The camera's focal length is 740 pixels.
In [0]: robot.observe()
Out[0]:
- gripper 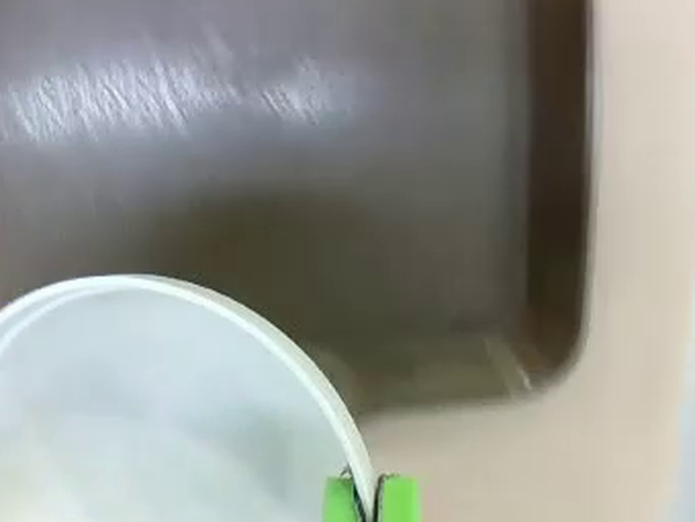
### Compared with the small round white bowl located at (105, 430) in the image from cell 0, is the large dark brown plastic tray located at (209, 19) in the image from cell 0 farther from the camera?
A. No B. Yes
B

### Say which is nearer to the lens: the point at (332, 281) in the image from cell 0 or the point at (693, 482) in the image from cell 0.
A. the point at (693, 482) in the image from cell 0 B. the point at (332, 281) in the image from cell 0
B

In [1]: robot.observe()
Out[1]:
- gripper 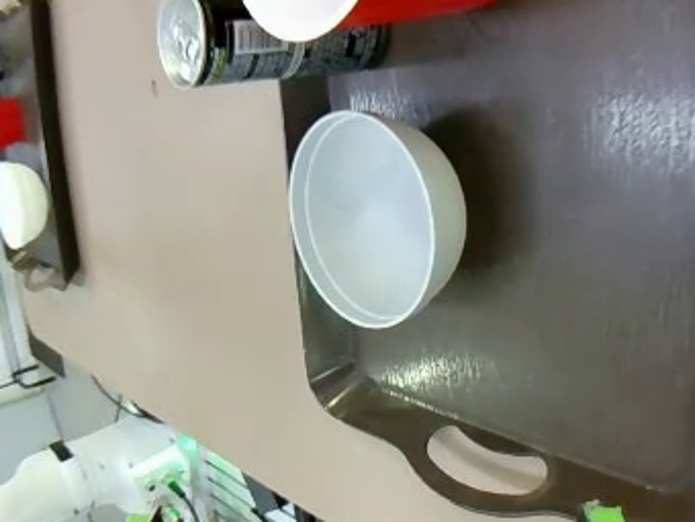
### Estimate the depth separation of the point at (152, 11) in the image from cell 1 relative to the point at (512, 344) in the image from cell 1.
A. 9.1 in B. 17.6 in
A

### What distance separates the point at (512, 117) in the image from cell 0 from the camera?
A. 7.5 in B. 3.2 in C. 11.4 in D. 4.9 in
C

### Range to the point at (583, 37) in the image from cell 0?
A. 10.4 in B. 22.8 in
A

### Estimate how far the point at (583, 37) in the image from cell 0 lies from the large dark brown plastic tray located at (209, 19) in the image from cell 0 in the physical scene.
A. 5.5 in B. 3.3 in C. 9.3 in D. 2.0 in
A

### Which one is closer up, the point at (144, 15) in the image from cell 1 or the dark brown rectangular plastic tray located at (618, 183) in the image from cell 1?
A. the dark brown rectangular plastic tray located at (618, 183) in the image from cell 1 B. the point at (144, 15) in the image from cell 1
A

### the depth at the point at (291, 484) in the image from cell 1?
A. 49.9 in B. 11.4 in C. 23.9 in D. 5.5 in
C

